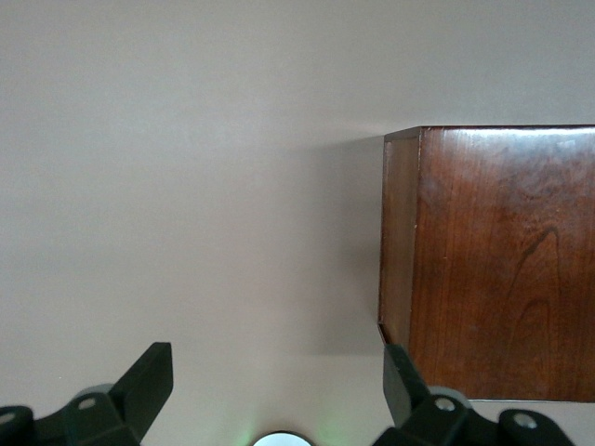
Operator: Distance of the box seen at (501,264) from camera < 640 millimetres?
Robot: Yes.
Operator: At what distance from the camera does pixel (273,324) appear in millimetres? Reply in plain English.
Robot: I'd estimate 677 millimetres.
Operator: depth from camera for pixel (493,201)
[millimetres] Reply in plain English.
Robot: Pixel (493,201) sits about 409 millimetres away.
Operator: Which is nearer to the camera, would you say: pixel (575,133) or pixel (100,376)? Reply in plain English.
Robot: Pixel (575,133) sits closer.
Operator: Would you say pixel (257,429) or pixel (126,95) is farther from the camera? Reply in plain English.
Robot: That's pixel (257,429).
